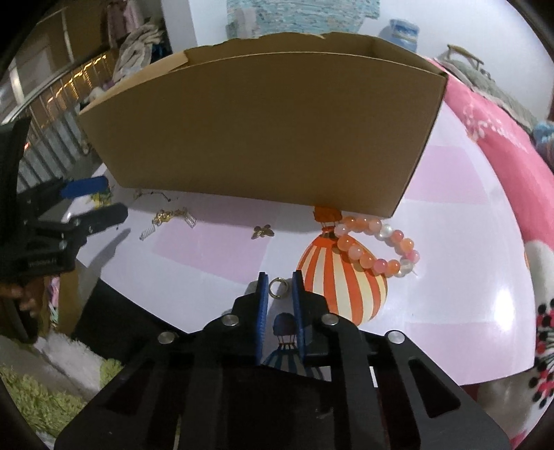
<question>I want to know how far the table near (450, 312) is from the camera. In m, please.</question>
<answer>0.103 m.</answer>
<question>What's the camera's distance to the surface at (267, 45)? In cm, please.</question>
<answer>22.0 cm.</answer>
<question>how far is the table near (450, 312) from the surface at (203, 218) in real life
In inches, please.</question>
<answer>8.0 in.</answer>
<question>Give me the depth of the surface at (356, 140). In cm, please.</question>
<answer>10.6 cm.</answer>
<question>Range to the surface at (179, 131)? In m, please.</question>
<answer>0.125 m.</answer>
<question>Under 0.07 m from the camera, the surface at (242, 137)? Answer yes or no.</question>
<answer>No.</answer>
